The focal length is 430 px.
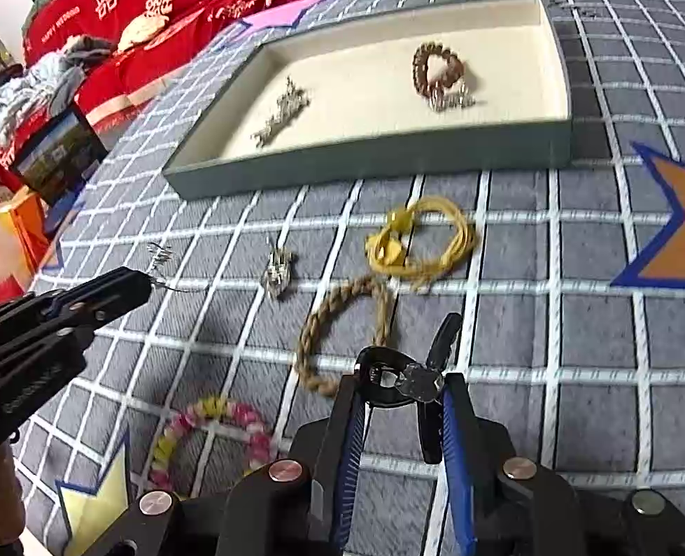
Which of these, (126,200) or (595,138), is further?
(126,200)

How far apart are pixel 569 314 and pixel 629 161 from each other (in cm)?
10.9

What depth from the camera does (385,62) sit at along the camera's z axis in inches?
13.76

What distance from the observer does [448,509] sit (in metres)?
0.144

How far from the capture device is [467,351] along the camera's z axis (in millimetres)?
179

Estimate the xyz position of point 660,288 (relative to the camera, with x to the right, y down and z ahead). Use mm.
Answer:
(142, 5, 155)

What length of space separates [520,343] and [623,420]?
0.056 m

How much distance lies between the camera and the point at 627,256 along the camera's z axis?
0.561ft

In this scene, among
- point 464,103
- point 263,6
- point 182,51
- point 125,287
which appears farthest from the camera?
point 182,51

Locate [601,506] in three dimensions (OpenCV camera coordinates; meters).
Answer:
(0.045, 0.041, 0.059)

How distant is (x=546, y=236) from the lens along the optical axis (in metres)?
0.194

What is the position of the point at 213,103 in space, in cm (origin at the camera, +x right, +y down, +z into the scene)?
(-12.3, -16.0, 36.3)

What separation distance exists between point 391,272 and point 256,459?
4.32 inches

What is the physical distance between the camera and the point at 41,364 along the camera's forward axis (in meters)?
0.140

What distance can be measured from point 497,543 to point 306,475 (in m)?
0.036

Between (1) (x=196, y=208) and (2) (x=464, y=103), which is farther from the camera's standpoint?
(1) (x=196, y=208)

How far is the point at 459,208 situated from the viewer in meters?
0.225

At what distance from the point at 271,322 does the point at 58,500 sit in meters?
0.203

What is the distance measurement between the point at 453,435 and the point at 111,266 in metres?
0.340

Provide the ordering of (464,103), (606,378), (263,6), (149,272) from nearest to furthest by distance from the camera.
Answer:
(606,378), (464,103), (149,272), (263,6)

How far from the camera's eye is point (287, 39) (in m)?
0.405

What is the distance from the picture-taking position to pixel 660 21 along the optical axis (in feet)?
0.891

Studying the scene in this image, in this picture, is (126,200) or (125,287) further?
(126,200)
